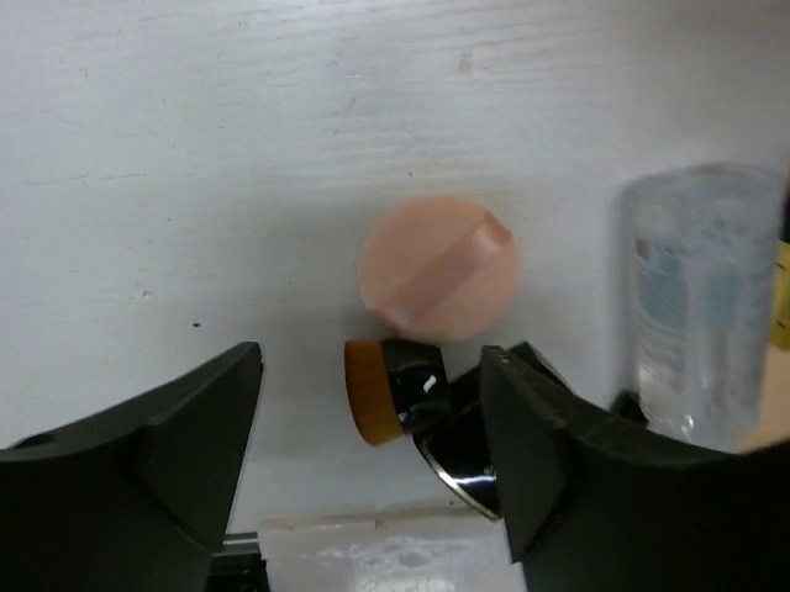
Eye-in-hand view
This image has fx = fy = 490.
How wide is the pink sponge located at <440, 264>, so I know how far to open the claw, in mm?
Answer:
60
